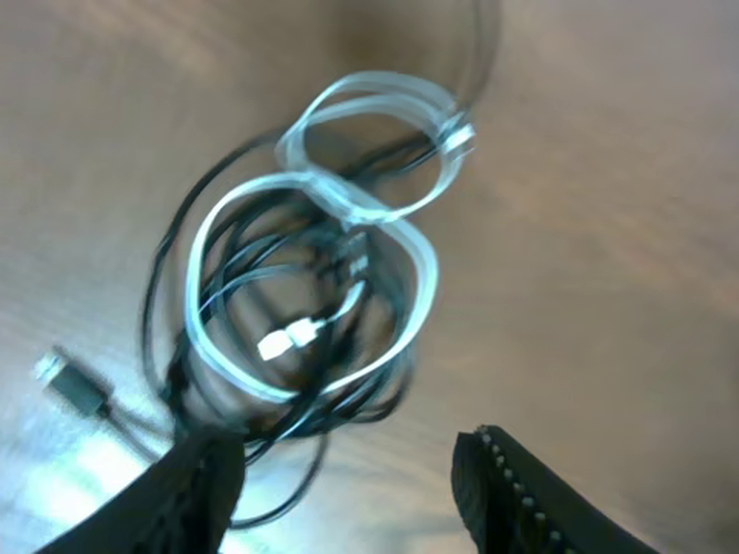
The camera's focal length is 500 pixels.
**Question:** Figure out whether the surface at <311, 190> or the surface at <618, 410> is nearer the camera.
**Answer:** surface at <311, 190>

**Question:** Tell me how far it is between the surface at <225, 30> and the surface at <433, 40>. [m]
**Answer:** 0.126

**Question:** Kindly provide the distance between the surface at <33, 143> and the surface at <618, 410>. [m]
**Answer:** 0.393

**Question:** which of the surface at <33, 143> and the surface at <433, 40> does the camera see from farther away
**Answer:** surface at <433, 40>

